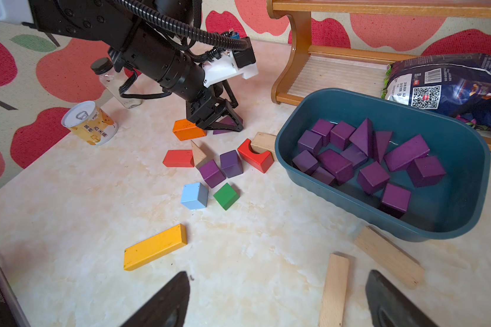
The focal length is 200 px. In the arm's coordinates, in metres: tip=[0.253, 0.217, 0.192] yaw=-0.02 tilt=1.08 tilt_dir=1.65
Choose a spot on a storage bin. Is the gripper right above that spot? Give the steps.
Storage bin: at (469, 195)
Where the gripper would land: (301, 304)
Error right in the image ≈ 0.197 m
Error up in the image ≈ 0.095 m
Image right, in the arm's axes = (cos(yaw), sin(yaw)) = (cos(-0.02), sin(-0.02)) = (1.000, -0.020)
Image up, in the arm's axes = (-sin(yaw), cos(yaw)) = (0.020, 1.000)
Move = error right · image right + error up · image up = 0.197 · (1.000, -0.020) + 0.095 · (0.020, 1.000) = (0.199, 0.091) m
Target = tip + move = (0.253, 0.217) + (0.199, 0.091) = (0.452, 0.308) m
Length of the move = √(0.199² + 0.091²) = 0.219 m
Lined up (within 0.02 m)? 0.219 ≥ 0.02, so no
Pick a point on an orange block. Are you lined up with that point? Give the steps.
Orange block: at (187, 129)
Where the gripper would land: (301, 304)
Error right in the image ≈ -0.210 m
Error up in the image ≈ 0.276 m
Image right, in the arm's axes = (cos(yaw), sin(yaw)) = (cos(-0.02), sin(-0.02)) = (1.000, -0.020)
Image up, in the arm's axes = (-sin(yaw), cos(yaw)) = (0.020, 1.000)
Move = error right · image right + error up · image up = -0.210 · (1.000, -0.020) + 0.276 · (0.020, 1.000) = (-0.204, 0.280) m
Target = tip + move = (0.253, 0.217) + (-0.204, 0.280) = (0.049, 0.497) m
Length of the move = √((-0.204)² + 0.280²) = 0.346 m
Lined up (within 0.02 m)? 0.346 ≥ 0.02, so no
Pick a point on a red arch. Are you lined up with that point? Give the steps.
Red arch: at (255, 155)
Where the gripper would land: (301, 304)
Error right in the image ≈ -0.063 m
Error up in the image ≈ 0.197 m
Image right, in the arm's axes = (cos(yaw), sin(yaw)) = (cos(-0.02), sin(-0.02)) = (1.000, -0.020)
Image up, in the arm's axes = (-sin(yaw), cos(yaw)) = (0.020, 1.000)
Move = error right · image right + error up · image up = -0.063 · (1.000, -0.020) + 0.197 · (0.020, 1.000) = (-0.059, 0.198) m
Target = tip + move = (0.253, 0.217) + (-0.059, 0.198) = (0.194, 0.415) m
Length of the move = √((-0.059)² + 0.198²) = 0.207 m
Lined up (within 0.02 m)? 0.207 ≥ 0.02, so no
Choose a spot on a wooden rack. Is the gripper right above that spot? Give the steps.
Wooden rack: at (298, 61)
Where the gripper would land: (301, 304)
Error right in the image ≈ 0.021 m
Error up in the image ≈ 0.427 m
Image right, in the arm's axes = (cos(yaw), sin(yaw)) = (cos(-0.02), sin(-0.02)) = (1.000, -0.020)
Image up, in the arm's axes = (-sin(yaw), cos(yaw)) = (0.020, 1.000)
Move = error right · image right + error up · image up = 0.021 · (1.000, -0.020) + 0.427 · (0.020, 1.000) = (0.030, 0.427) m
Target = tip + move = (0.253, 0.217) + (0.030, 0.427) = (0.283, 0.644) m
Length of the move = √(0.030² + 0.427²) = 0.428 m
Lined up (within 0.02 m)? 0.428 ≥ 0.02, so no
